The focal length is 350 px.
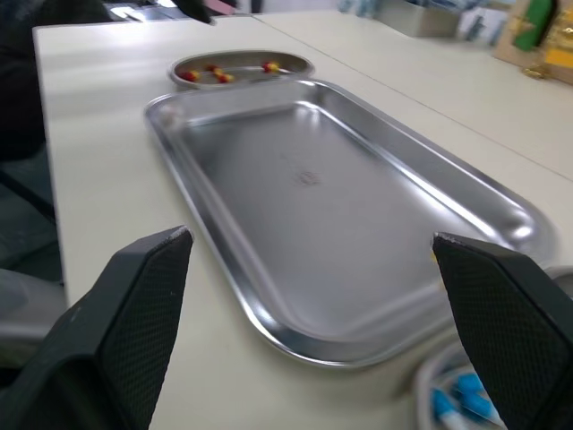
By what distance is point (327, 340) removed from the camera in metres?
0.153

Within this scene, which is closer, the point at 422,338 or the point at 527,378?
the point at 527,378

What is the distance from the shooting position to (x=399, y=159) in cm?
31.4

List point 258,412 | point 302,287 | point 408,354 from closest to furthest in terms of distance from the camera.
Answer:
point 258,412, point 408,354, point 302,287

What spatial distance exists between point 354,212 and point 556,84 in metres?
0.480

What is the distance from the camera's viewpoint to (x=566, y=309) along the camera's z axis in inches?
2.43

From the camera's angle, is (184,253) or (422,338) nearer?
(184,253)

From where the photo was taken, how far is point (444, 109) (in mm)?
422

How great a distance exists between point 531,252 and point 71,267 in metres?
0.277

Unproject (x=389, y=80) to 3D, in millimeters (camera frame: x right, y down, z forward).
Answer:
(146, -193, 492)

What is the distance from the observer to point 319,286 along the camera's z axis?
20.5cm

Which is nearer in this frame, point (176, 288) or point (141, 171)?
point (176, 288)

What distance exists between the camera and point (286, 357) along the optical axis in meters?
0.170

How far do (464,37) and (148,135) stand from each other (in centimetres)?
66.4

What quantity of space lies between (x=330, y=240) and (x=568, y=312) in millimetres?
176

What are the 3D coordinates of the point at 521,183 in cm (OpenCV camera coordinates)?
(21.0, -3.0, 30.7)

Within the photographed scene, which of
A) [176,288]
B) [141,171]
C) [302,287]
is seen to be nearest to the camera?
[176,288]

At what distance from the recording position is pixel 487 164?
0.329m

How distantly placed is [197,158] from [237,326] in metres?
0.169

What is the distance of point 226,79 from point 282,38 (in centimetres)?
24.6

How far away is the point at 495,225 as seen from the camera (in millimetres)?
245

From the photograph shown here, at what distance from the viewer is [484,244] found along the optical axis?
87 mm

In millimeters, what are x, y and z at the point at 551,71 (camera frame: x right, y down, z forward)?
(397, -217, 514)
